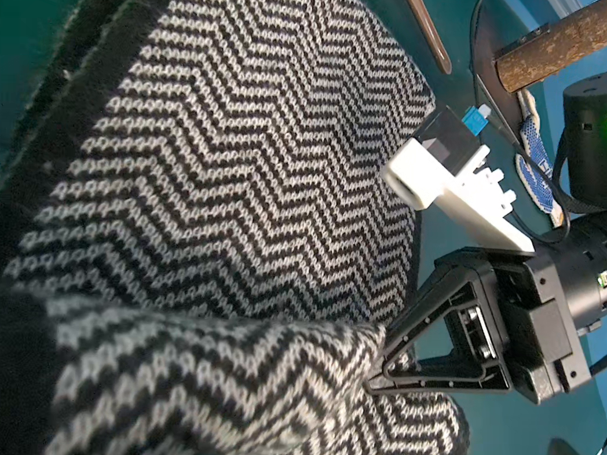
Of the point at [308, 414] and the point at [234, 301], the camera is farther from the point at [234, 301].
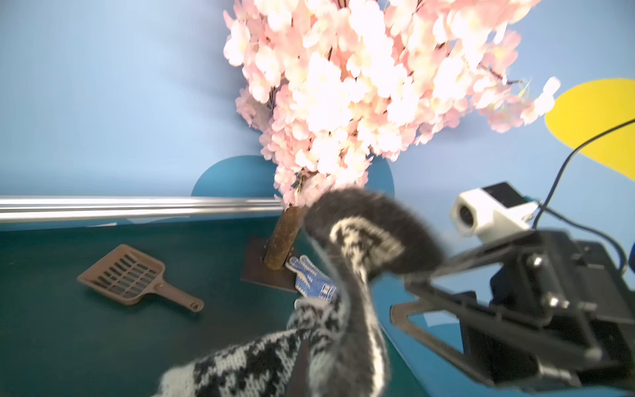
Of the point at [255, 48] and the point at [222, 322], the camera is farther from the point at [222, 322].
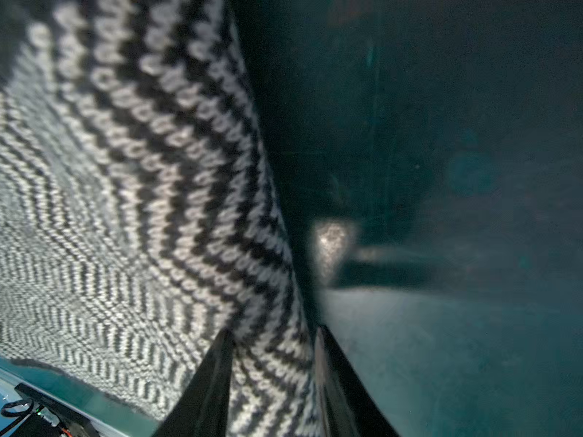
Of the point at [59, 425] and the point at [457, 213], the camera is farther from the point at [59, 425].
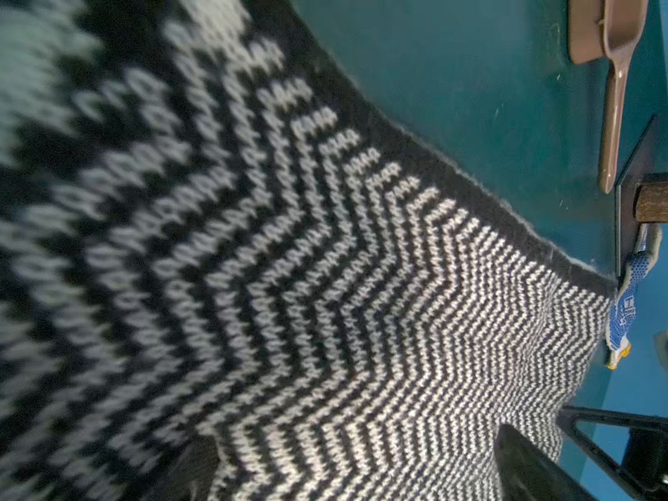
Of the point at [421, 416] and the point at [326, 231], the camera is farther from the point at [421, 416].
